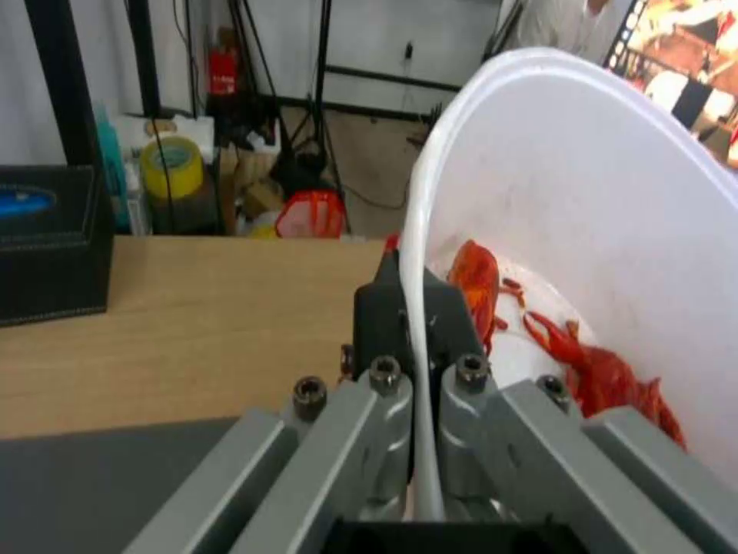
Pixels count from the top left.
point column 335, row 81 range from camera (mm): 2654
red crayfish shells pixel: column 591, row 370
